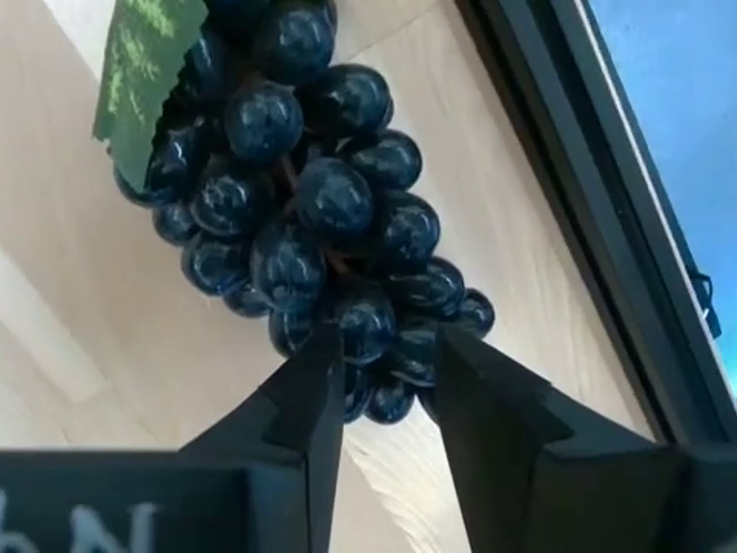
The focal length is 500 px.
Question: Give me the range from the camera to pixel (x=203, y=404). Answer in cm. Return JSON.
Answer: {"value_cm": 14.9}

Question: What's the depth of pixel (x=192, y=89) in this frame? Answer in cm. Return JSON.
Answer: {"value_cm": 10.2}

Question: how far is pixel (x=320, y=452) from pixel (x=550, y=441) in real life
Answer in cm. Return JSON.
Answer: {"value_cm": 3.2}

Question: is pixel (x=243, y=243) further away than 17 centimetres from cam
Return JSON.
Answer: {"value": false}

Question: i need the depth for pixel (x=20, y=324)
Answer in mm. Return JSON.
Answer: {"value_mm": 132}

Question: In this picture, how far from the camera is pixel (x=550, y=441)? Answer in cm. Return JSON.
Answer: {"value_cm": 6.4}

